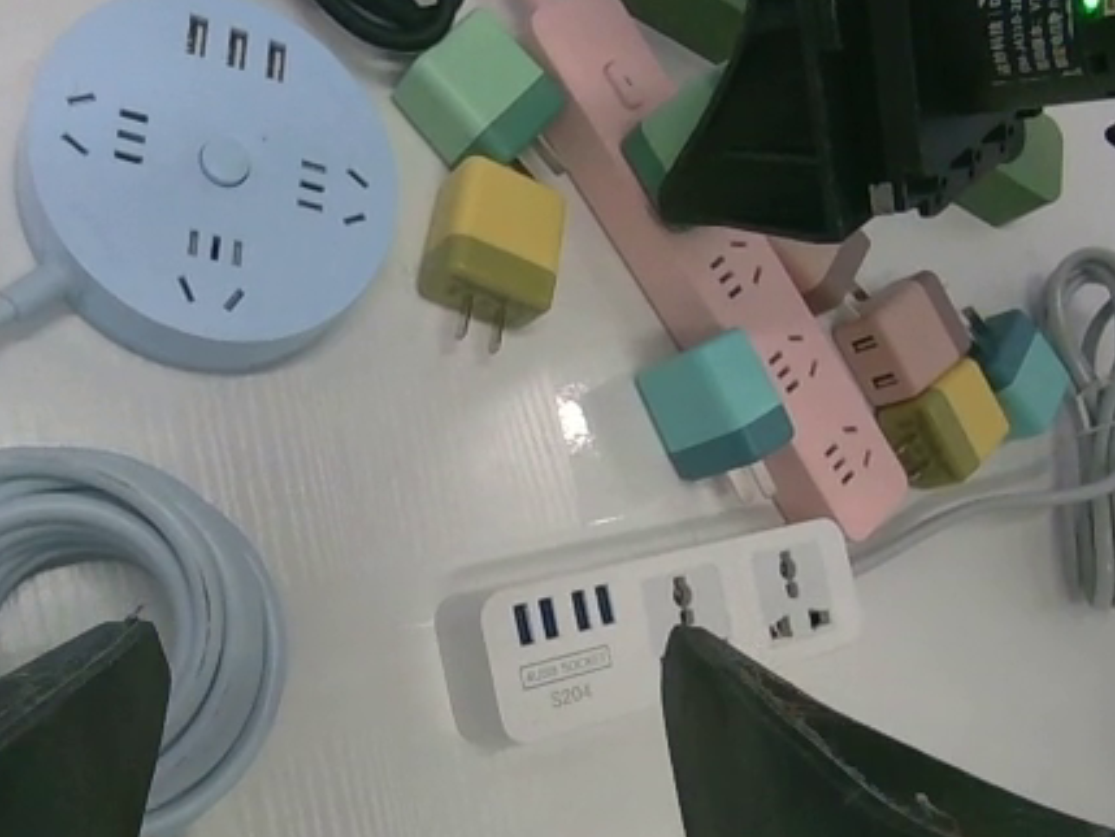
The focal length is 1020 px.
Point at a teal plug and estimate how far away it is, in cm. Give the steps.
Position in the image: (721, 419)
Edge pixels: (688, 352), (743, 467)
Size in the image = √((743 − 688)² + (467 − 352)²) = 127 px
Real size ≈ 4.5 cm
Depth = focal length × real size ÷ size in the image = 1020 × 4.5 ÷ 127 = 36.1 cm
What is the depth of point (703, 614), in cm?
34.5
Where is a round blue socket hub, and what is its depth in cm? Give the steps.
Position in the image: (206, 165)
Edge pixels: (62, 38), (339, 316)
Size in the image = √((339 − 62)² + (316 − 38)²) = 392 px
Real size ≈ 10.6 cm
Depth = focal length × real size ÷ size in the image = 1020 × 10.6 ÷ 392 = 27.6 cm
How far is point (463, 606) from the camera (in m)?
0.321
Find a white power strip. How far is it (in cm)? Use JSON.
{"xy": [547, 658], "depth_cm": 31.6}
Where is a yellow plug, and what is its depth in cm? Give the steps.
Position in the image: (495, 232)
Edge pixels: (478, 315), (514, 172)
Size in the image = √((514 − 478)² + (315 − 172)²) = 147 px
Real size ≈ 4.9 cm
Depth = focal length × real size ÷ size in the image = 1020 × 4.9 ÷ 147 = 34.0 cm
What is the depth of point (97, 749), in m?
0.121
